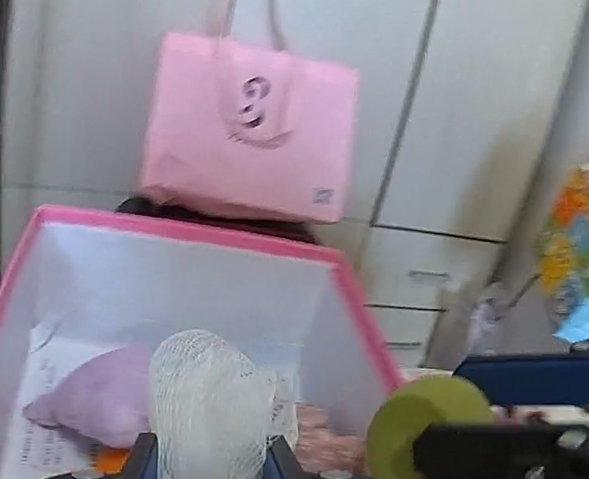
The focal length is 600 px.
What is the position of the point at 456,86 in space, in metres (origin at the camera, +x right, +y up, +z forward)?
(0.313, 0.295, 1.092)

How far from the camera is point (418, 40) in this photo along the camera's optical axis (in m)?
1.031

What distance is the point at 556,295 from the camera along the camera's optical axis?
0.955 meters

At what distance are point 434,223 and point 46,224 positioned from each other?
980 mm

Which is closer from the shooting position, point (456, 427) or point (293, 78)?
point (456, 427)

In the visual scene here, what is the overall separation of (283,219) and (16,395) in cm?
63.1

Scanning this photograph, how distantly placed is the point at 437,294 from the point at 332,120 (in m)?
0.558

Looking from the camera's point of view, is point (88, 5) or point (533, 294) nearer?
point (88, 5)

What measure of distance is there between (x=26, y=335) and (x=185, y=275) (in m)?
0.113

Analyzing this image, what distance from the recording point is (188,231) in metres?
0.381

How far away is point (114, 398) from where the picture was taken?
29.2cm

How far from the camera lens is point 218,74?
89.1cm

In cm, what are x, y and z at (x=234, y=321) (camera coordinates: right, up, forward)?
(-4.2, -5.7, 41.5)

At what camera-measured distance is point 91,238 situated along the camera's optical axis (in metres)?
0.368

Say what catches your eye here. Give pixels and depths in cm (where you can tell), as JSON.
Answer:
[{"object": "white mesh bath puff", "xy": [212, 416]}, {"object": "olive-green round sponge", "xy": [391, 448], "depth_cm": 18.2}, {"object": "floral cloth", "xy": [328, 444]}, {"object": "lilac plush", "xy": [100, 396], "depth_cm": 29.7}, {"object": "pink paper bag", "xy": [252, 136], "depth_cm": 90.6}, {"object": "open pink box", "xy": [176, 232], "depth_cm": 37.9}]

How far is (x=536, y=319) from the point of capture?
3.827 ft

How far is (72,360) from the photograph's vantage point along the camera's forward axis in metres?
0.386

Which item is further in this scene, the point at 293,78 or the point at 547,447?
the point at 293,78
